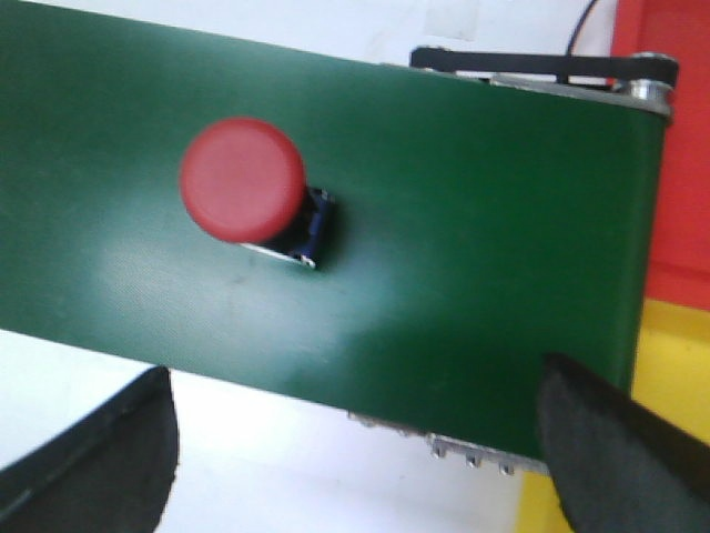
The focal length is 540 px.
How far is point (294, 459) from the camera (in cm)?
29.0
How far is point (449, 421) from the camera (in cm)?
22.0
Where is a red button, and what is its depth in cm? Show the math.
Location: (242, 177)
Opposite edges: (180, 180), (304, 180)
Apparent size = 304 - 180 = 124 px
True size ~ 3.4 cm
Distance = focal length * true size / apparent size = 540 * 3.4 / 124 = 14.8 cm
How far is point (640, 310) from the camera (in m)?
0.23
